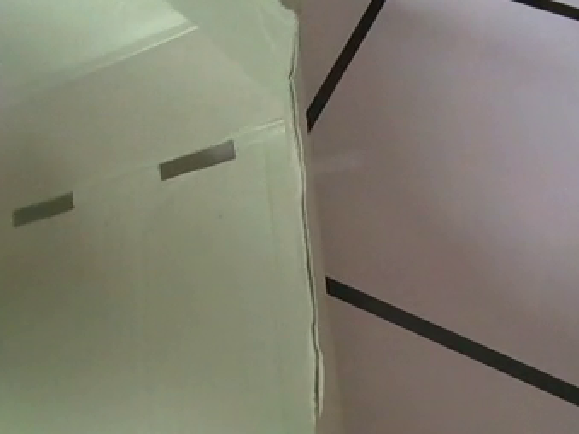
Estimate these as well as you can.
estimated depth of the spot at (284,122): 0.162 m
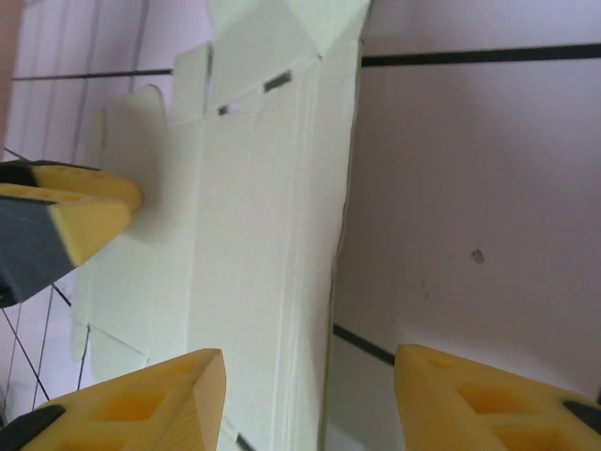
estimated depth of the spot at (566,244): 0.095 m
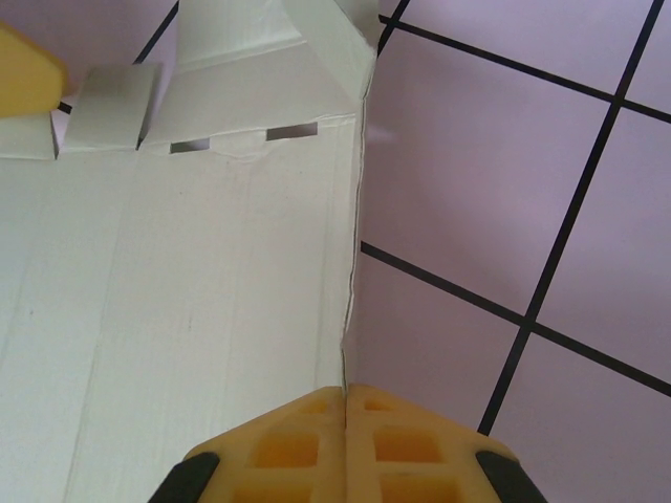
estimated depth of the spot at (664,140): 0.160 m
